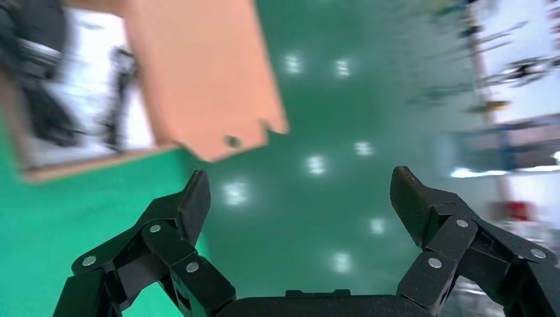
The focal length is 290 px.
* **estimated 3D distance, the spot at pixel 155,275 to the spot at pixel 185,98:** 36 cm
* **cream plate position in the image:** can't see any cream plate
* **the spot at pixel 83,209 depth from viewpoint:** 36 cm
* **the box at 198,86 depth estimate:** 44 cm
